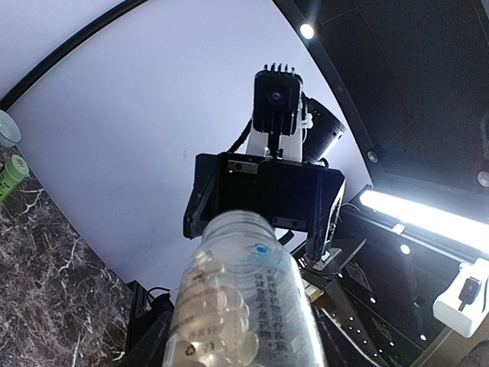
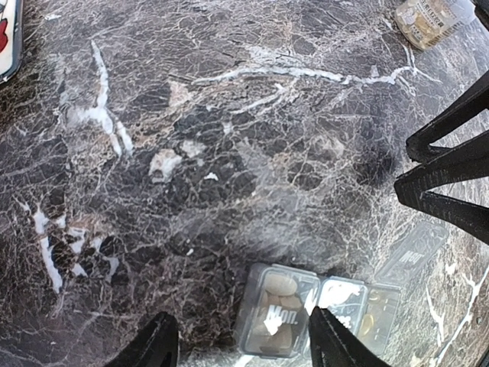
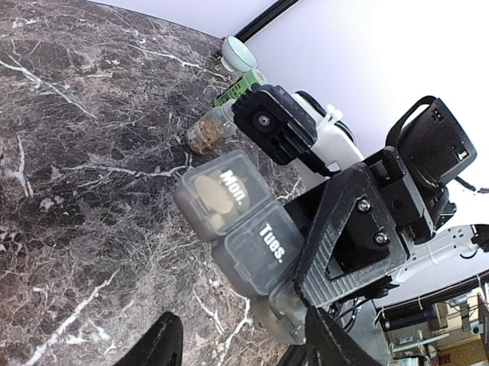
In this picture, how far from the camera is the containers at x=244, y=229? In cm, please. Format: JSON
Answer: {"value_cm": 10.4}
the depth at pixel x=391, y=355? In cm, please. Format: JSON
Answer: {"value_cm": 68.9}
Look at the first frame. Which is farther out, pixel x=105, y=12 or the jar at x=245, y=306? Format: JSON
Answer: {"value": "pixel x=105, y=12"}
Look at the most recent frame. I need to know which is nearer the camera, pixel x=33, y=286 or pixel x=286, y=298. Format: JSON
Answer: {"value": "pixel x=286, y=298"}
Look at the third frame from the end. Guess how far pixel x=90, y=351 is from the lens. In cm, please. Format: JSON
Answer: {"value_cm": 37.4}
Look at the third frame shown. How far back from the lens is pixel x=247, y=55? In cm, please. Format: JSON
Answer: {"value_cm": 63.0}
